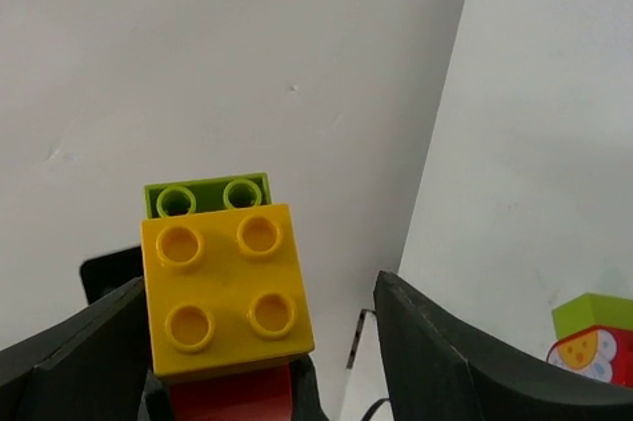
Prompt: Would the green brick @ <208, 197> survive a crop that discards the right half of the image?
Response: Yes.

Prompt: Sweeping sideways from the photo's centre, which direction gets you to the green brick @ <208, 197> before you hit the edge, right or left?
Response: Left.

